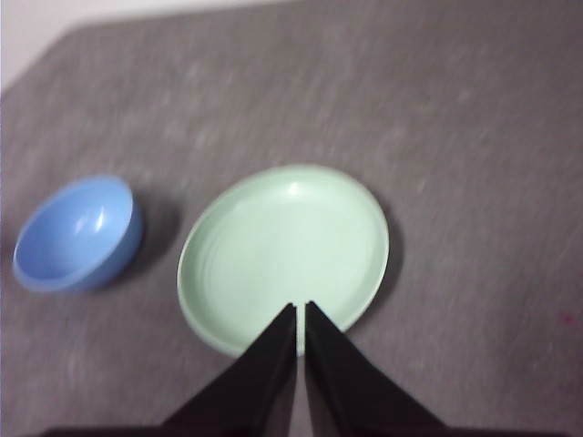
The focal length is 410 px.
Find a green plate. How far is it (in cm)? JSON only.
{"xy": [296, 234], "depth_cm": 41.5}
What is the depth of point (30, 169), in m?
0.609
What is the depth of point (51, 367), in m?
0.398
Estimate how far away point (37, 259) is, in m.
0.442
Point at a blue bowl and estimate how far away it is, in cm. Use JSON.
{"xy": [82, 237], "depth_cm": 48.0}
